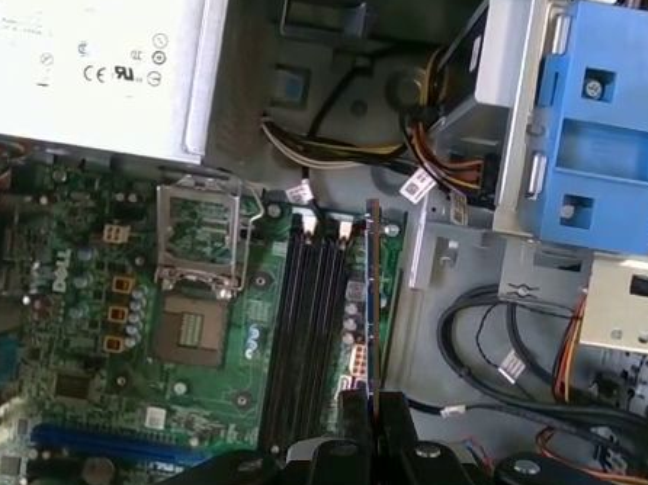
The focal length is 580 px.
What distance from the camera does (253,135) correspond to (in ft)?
1.020

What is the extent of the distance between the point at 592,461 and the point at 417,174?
21.7 cm

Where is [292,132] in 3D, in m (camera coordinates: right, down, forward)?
(-0.019, -0.066, 0.345)

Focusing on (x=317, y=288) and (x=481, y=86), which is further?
(x=317, y=288)

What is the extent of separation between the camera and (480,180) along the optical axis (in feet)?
1.054

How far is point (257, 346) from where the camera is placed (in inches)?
13.92

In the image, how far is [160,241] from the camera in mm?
337

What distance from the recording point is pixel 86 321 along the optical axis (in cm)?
35.4

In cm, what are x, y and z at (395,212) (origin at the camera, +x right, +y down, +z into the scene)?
(4.5, -1.9, 35.6)

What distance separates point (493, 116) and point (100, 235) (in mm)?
241

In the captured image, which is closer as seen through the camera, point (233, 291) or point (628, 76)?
point (628, 76)

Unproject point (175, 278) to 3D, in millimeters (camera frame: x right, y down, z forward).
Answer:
(-89, 21, 347)

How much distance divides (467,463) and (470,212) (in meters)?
0.227

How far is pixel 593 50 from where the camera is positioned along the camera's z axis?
18.9 centimetres

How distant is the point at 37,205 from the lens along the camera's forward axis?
1.144ft

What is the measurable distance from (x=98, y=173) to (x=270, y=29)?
0.137 m

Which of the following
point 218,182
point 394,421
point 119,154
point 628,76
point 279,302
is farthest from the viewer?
point 279,302

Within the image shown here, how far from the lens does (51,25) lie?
0.203 m

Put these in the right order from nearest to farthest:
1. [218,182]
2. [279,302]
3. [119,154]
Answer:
[119,154]
[218,182]
[279,302]

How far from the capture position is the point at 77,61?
0.667ft

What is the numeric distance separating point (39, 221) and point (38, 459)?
0.147m

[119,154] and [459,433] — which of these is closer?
[119,154]

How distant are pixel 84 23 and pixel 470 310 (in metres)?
0.269
